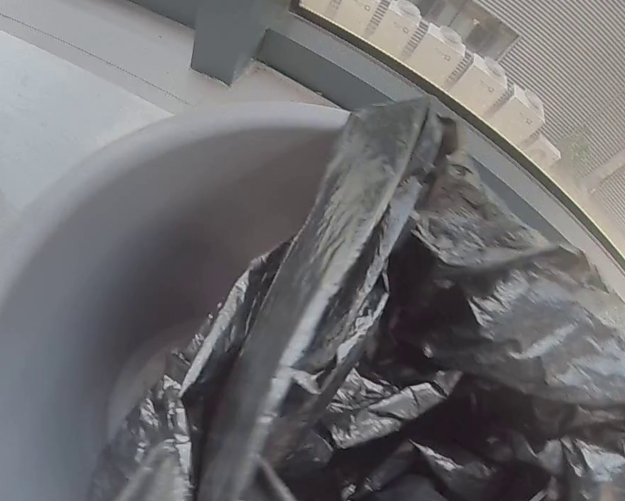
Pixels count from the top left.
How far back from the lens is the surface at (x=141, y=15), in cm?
45.3 cm
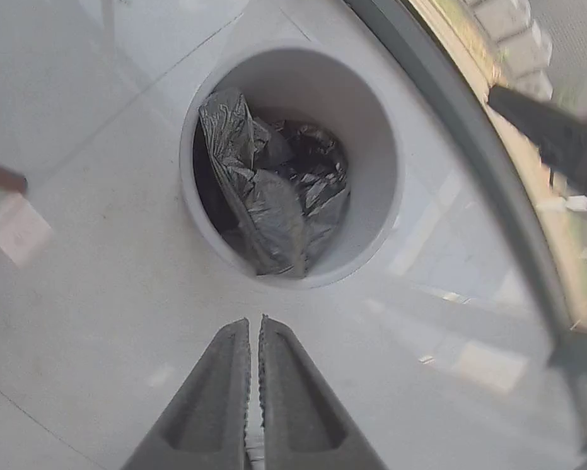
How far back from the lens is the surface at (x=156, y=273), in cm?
47.1 cm
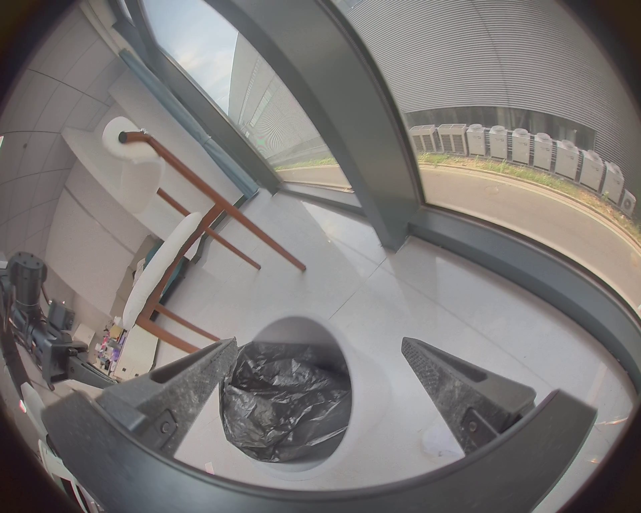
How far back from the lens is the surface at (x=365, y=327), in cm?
41.5 cm
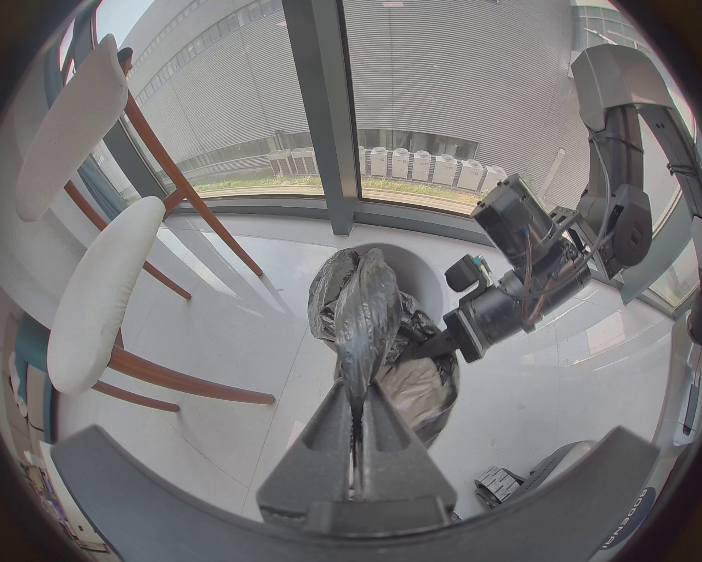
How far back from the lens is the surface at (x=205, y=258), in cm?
73.6 cm
